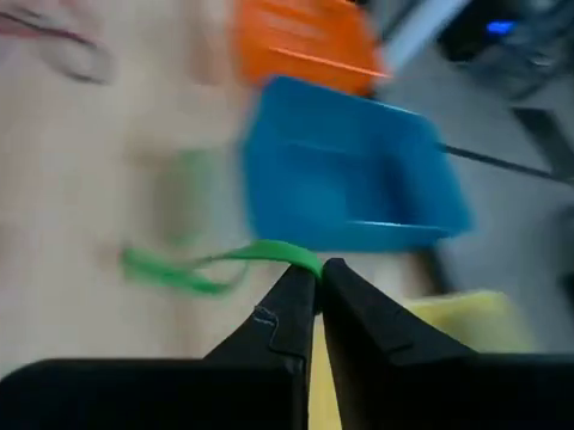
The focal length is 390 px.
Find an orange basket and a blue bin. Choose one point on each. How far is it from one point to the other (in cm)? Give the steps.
Orange basket: at (303, 37), depth ≈ 45.3 cm
Blue bin: at (353, 190), depth ≈ 37.7 cm
Difference across the image ≈ 18.8 cm
Depth difference = 45.3 − 37.7 = 7.6 cm
Distance = √(difference across the image² + depth difference²) = √(18.8² + 7.6²) = 20.3 cm
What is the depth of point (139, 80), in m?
0.312
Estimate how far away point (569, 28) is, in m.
2.593
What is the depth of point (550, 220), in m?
2.503
